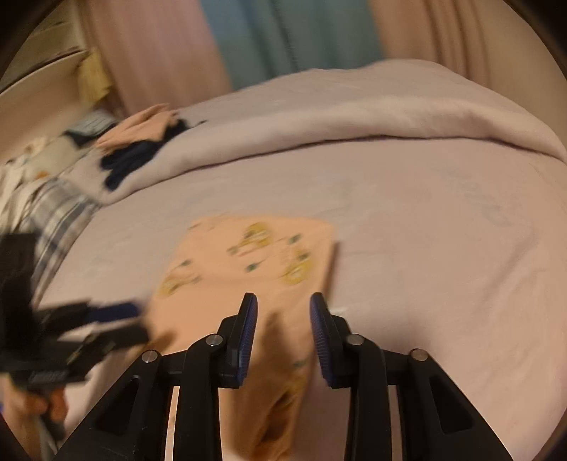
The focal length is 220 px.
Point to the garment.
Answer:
(254, 255)

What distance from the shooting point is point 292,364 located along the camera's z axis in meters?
0.13

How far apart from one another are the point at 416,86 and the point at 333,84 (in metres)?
0.31

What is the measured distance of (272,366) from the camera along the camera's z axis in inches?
5.26

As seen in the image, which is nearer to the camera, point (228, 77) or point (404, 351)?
point (404, 351)

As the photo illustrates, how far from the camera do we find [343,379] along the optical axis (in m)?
0.07

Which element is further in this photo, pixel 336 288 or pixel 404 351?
pixel 336 288

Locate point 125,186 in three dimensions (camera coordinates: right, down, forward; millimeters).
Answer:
(-502, -183, 552)

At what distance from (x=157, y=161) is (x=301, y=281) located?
562 millimetres

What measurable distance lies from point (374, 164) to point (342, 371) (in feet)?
1.05

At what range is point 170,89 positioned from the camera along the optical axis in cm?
90.3

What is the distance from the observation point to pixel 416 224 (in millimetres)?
206

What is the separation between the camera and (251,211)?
0.30 m

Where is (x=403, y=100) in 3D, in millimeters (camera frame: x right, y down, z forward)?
(252, -295, 329)

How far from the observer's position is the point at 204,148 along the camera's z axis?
0.46 metres

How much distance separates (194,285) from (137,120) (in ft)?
1.99

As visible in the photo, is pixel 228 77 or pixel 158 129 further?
pixel 228 77

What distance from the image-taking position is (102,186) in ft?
1.87
